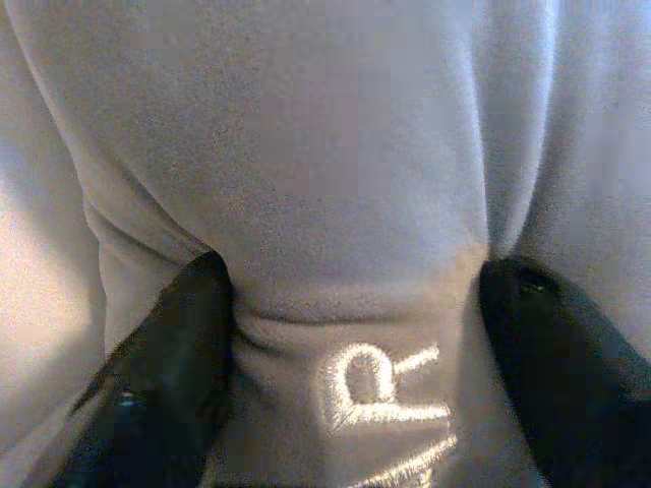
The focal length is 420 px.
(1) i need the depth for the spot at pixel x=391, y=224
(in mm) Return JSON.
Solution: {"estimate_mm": 75}
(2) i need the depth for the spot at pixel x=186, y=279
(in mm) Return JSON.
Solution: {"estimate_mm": 75}
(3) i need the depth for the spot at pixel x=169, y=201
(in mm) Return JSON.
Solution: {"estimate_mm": 78}
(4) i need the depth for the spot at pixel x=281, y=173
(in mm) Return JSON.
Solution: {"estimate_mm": 68}
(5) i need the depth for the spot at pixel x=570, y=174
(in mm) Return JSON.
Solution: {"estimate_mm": 91}
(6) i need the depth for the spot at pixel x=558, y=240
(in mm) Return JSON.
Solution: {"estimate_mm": 95}
